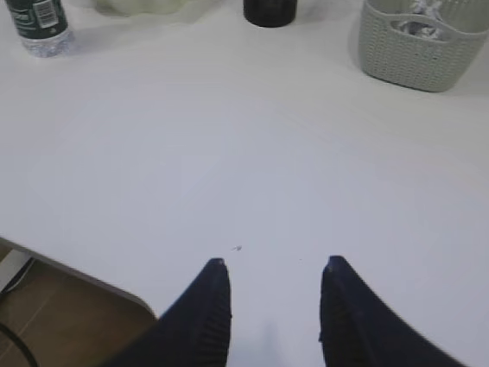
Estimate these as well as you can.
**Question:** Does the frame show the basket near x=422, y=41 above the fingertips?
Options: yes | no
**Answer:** yes

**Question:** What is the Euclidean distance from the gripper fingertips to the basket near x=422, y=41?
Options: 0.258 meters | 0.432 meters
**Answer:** 0.432 meters

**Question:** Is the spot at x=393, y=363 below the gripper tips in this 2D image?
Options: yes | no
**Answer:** yes

